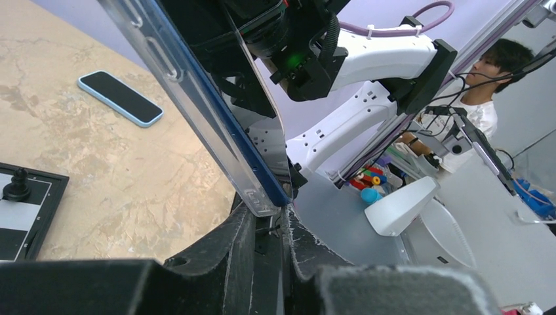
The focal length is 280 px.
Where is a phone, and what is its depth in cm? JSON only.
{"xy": [99, 83], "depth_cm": 55.0}
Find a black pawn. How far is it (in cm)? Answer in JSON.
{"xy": [16, 190], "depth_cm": 32.0}
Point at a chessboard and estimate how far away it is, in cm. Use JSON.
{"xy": [27, 214], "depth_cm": 32.1}
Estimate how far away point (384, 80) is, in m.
0.450
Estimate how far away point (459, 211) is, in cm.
265.2
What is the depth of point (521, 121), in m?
2.467
